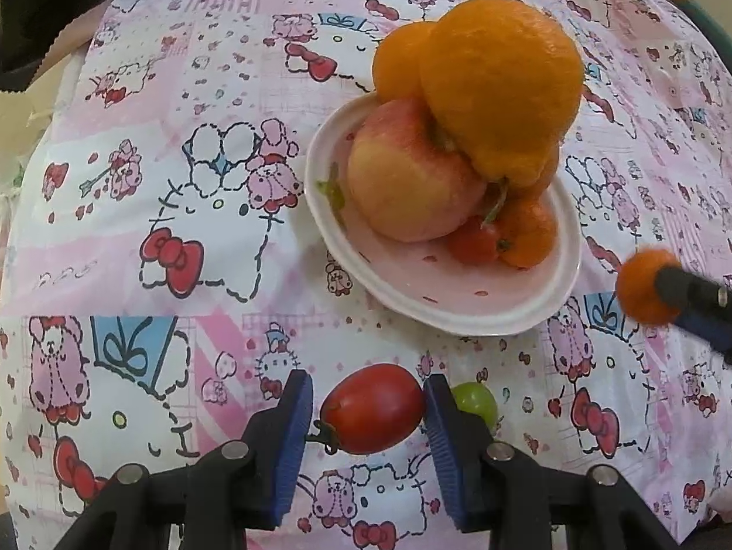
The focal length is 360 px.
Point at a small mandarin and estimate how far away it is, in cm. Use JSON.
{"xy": [531, 232], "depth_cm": 20.8}
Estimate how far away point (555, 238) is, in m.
0.237
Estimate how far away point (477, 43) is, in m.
0.120
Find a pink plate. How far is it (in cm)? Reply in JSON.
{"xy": [481, 314], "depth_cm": 20.0}
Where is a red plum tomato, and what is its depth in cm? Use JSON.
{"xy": [373, 409], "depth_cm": 11.0}
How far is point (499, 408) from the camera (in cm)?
20.3
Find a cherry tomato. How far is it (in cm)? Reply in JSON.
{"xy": [475, 244], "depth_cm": 20.8}
